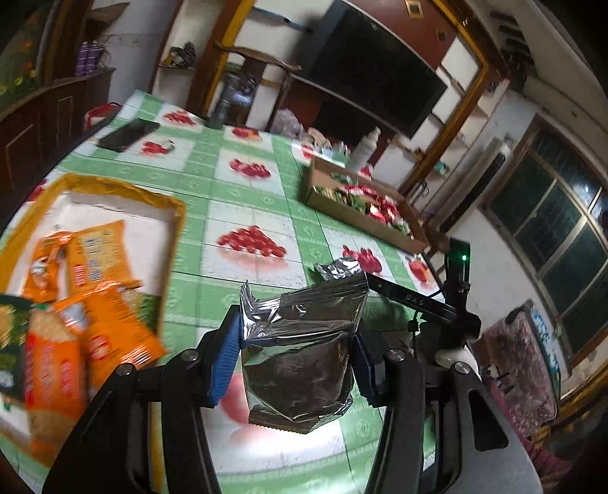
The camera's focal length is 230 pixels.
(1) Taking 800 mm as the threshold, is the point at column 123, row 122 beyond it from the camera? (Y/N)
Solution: N
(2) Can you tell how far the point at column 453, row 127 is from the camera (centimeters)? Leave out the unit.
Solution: 174.7
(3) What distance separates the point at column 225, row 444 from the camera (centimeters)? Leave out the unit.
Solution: 13.9
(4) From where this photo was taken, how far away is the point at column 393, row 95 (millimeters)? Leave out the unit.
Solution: 1427
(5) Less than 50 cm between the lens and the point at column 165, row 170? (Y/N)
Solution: Y
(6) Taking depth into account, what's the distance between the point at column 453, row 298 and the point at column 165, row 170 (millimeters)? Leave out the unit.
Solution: 458
